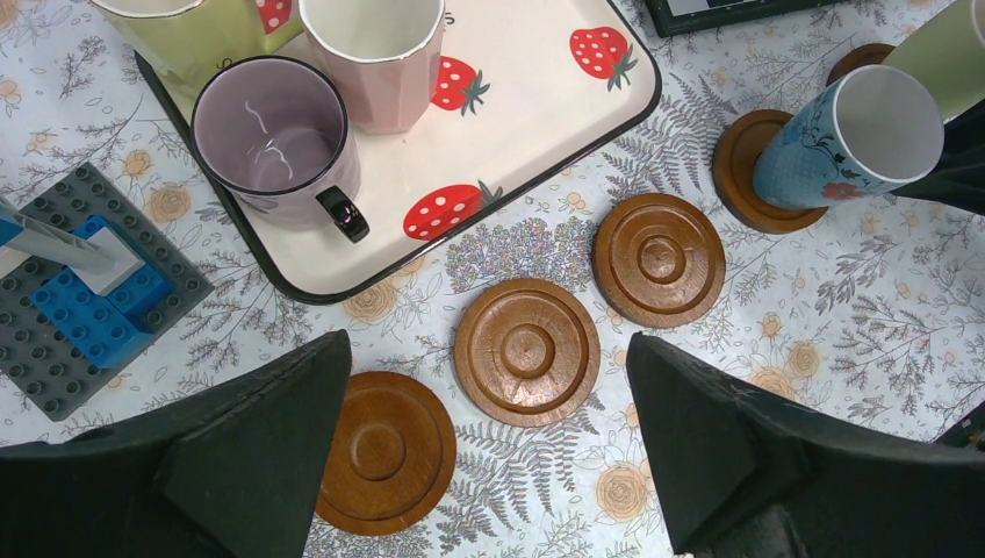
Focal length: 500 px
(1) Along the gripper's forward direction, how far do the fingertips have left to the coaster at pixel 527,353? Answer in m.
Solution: approx. 0.118 m
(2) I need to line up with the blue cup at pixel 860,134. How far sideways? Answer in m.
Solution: right: 0.267 m
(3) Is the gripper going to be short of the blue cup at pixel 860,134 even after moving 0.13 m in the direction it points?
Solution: yep
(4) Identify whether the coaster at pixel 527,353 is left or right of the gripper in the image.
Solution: right
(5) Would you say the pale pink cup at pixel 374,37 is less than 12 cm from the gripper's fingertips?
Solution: nope
